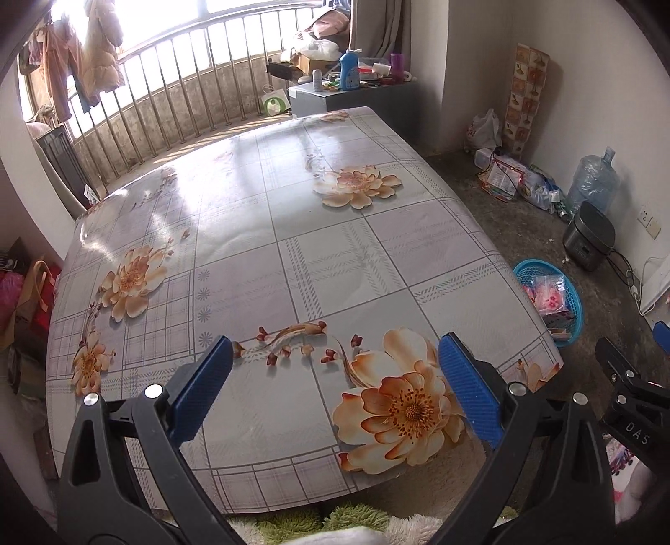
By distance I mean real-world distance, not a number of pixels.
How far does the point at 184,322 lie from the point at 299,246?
14.0 centimetres

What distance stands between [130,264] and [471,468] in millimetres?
434

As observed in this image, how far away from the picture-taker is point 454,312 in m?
0.201

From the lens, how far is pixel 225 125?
1.912 meters

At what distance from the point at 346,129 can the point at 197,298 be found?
15.45 inches

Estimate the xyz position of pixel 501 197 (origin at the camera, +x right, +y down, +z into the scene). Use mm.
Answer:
(808, -338, 1048)

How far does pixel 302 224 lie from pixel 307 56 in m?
1.537

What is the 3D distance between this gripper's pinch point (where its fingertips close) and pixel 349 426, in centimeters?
7.8

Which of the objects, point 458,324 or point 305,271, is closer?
point 458,324

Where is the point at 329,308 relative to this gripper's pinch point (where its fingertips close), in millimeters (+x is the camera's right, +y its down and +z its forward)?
(-6, 0, 84)

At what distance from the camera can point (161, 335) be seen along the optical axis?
0.665 ft

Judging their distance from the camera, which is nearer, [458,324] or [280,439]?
[280,439]

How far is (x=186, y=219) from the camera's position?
0.307 metres

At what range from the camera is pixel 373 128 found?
44.4 cm

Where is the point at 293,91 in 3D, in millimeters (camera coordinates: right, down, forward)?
(-214, -862, 1047)

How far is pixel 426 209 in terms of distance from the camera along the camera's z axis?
0.285m

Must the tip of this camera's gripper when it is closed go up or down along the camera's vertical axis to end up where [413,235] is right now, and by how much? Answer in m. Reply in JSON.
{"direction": "up", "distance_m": 0.067}

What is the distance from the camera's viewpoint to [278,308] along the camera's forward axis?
21.7 centimetres

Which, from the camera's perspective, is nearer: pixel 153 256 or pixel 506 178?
pixel 153 256

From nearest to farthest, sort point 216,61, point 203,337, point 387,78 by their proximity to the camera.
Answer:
point 203,337, point 387,78, point 216,61

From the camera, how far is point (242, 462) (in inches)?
5.31

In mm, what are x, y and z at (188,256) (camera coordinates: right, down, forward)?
(-173, -12, 264)

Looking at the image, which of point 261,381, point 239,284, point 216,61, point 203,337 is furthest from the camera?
point 216,61

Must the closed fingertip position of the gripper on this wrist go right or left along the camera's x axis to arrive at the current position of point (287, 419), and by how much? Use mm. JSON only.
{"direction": "left", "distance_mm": 35}

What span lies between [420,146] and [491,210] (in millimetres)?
625

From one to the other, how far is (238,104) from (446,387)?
2489mm

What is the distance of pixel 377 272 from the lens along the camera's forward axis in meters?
0.234
